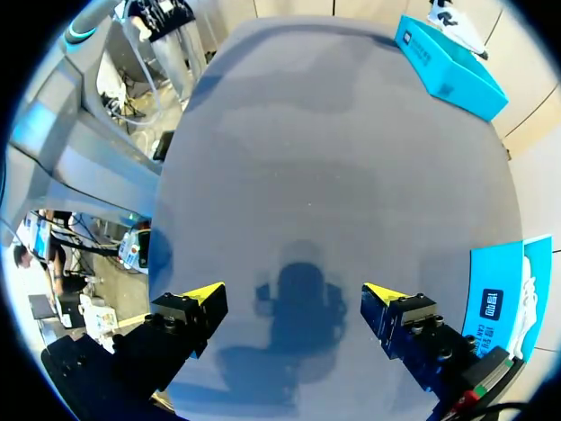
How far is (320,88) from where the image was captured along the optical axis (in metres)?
0.349

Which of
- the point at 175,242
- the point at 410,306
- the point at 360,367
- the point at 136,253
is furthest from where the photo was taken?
the point at 136,253

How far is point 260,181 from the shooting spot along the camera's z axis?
0.310 metres

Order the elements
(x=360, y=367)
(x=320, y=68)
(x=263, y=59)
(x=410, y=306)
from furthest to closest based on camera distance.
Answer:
(x=263, y=59)
(x=320, y=68)
(x=360, y=367)
(x=410, y=306)

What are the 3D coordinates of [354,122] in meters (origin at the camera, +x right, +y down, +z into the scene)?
(0.139, -0.171, 0.316)

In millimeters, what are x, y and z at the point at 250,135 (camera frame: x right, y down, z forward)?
(-58, -142, 336)

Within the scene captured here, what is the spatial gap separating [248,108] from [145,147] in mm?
1696

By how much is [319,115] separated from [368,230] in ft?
0.763

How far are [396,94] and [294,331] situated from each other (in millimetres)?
537

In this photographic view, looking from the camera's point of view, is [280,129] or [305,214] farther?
[280,129]

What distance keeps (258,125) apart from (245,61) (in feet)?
0.916

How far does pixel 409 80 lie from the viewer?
0.336 meters

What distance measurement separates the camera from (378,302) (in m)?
0.084

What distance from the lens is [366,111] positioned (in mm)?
321

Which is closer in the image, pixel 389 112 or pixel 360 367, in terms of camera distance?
pixel 360 367

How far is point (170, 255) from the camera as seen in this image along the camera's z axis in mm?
302

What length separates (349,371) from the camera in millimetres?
213

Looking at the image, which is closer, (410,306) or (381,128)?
(410,306)

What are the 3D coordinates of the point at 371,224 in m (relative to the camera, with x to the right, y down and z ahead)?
(0.141, 0.021, 0.269)

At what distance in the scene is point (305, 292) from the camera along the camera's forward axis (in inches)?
10.19

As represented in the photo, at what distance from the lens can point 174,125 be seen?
1408 millimetres

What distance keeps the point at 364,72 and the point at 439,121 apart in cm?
22.4

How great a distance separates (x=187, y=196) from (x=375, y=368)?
45.8 centimetres
